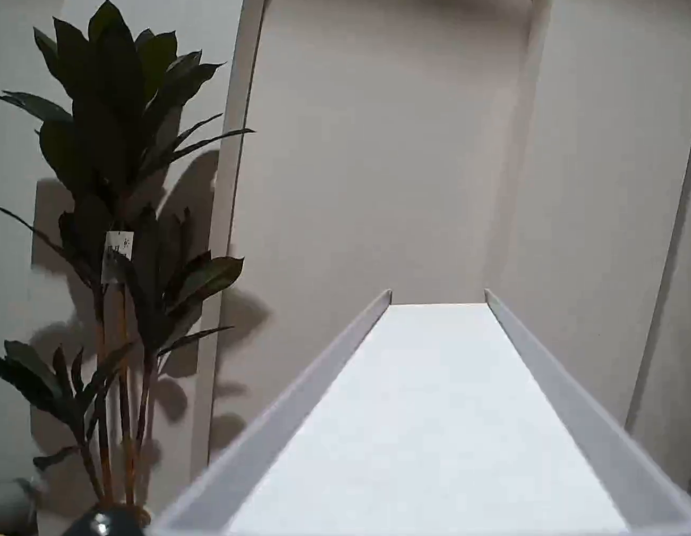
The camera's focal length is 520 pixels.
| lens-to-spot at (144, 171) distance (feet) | 4.2 |
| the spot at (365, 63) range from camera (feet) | 5.0 |
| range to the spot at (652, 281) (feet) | 4.5 |
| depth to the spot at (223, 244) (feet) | 5.2 |
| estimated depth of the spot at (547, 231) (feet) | 4.5 |
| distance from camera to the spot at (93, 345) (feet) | 4.9 |
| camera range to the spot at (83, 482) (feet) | 5.1 |
